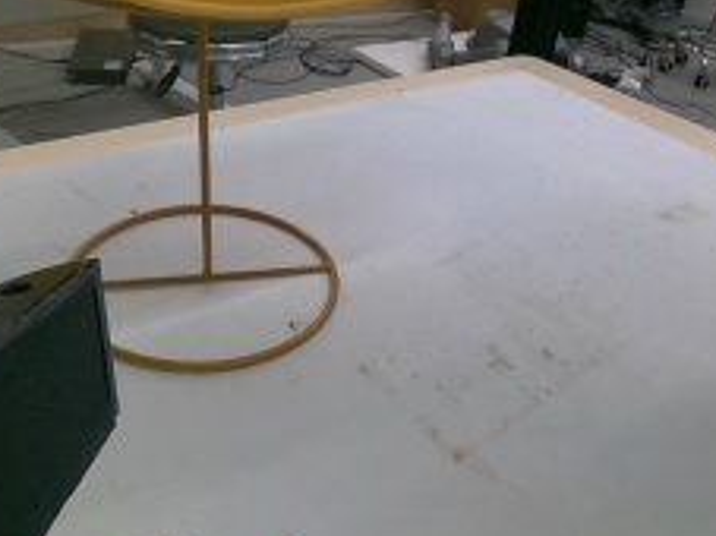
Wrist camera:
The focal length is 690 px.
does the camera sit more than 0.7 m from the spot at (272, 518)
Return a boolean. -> false
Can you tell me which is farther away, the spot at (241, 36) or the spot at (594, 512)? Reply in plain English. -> The spot at (241, 36) is the more distant one.
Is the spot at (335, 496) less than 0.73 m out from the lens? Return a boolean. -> true
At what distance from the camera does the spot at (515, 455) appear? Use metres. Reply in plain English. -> Close to 0.332 m.
